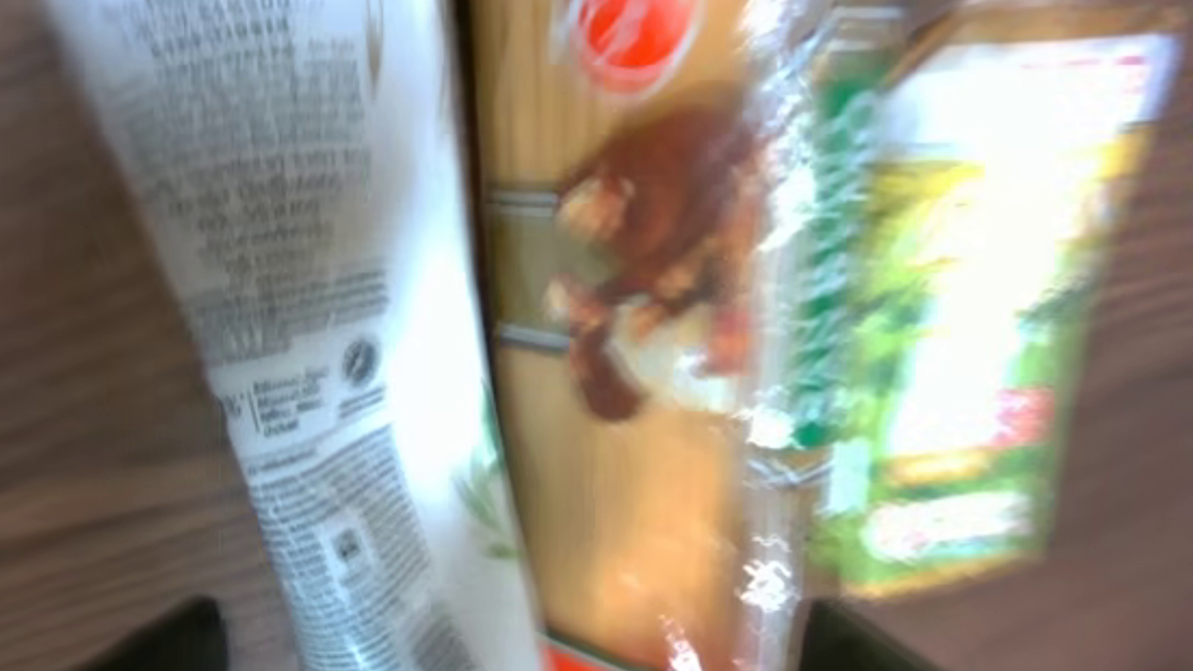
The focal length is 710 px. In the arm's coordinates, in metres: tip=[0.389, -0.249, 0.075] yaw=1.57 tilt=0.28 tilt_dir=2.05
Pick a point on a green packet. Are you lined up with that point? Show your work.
Green packet: at (1023, 94)
Going straight down, the gripper lands at: (441, 492)
Gap right in the picture ≈ 0.112 m
Gap up in the picture ≈ 0.074 m
Picture right, in the arm's axes = (cos(yaw), sin(yaw)) = (cos(1.57), sin(1.57)) = (0.001, 1.000)
Picture up, in the arm's axes = (-sin(yaw), cos(yaw)) = (-1.000, 0.001)
Move = gap right × picture right + gap up × picture up = 0.112 × (0.001, 1.000) + 0.074 × (-1.000, 0.001) = (-0.074, 0.112) m
Target = tip + move = (0.389, -0.249) + (-0.074, 0.112) = (0.315, -0.137) m
Distance to move = √((-0.074)² + 0.112²) = 0.134 m
Lined up (within 0.02 m)? 0.134 ≥ 0.02, so no
